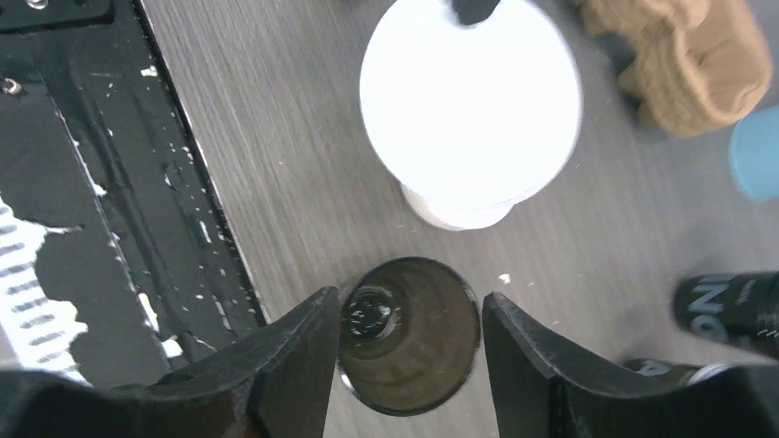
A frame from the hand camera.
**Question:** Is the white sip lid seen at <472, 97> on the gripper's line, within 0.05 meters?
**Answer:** Yep

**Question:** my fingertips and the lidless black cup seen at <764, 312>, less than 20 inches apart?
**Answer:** Yep

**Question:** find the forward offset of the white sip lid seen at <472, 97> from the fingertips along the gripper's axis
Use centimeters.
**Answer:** 8.3 centimeters

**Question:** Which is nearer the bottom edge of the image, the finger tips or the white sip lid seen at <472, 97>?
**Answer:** The finger tips

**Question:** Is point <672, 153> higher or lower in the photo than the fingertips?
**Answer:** Higher

